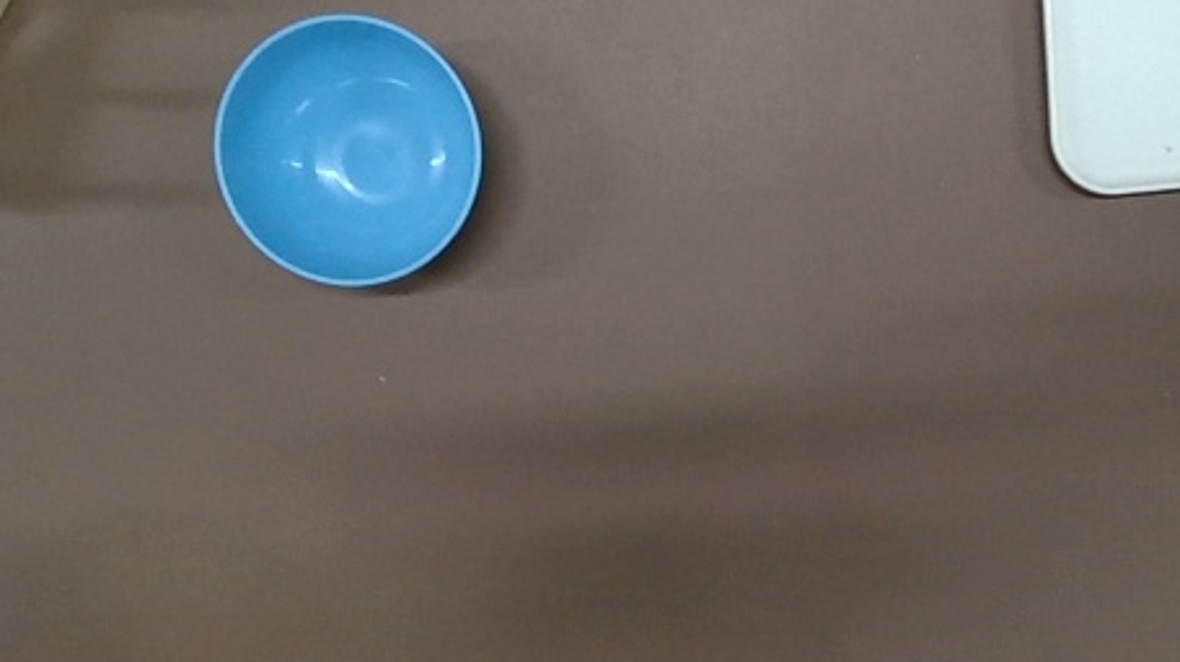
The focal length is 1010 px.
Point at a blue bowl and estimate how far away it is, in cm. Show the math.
Position in the image: (348, 140)
Edges: (348, 16), (348, 285)
Apparent size = 285 − 16 = 269 px
Real size ≈ 13.6 cm
Distance = focal length × real size ÷ apparent size = 1010 × 13.6 ÷ 269 = 51.1 cm
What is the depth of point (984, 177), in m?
0.55
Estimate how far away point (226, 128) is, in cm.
49.7
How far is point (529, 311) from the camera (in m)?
0.56
